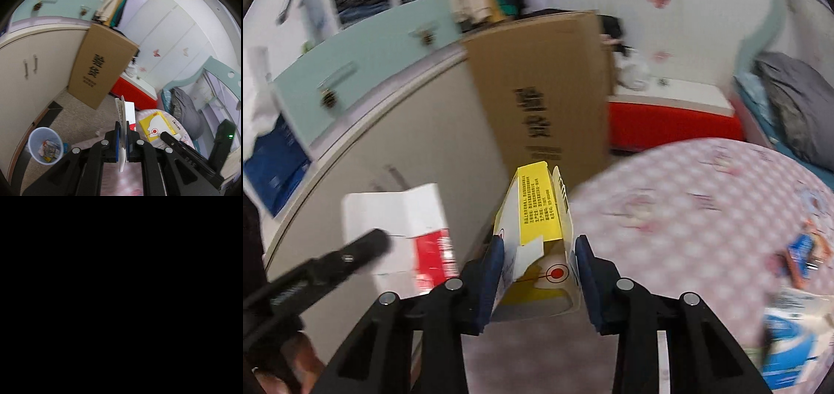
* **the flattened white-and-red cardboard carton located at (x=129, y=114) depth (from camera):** 148 mm.
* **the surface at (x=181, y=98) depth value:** 1198 mm.
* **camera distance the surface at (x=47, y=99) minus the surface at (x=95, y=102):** -361 mm.
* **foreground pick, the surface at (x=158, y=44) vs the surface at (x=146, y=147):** The surface at (x=146, y=147).
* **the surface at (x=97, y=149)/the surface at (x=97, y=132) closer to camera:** The surface at (x=97, y=149).
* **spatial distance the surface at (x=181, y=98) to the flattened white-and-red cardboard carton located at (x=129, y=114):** 1391 mm.
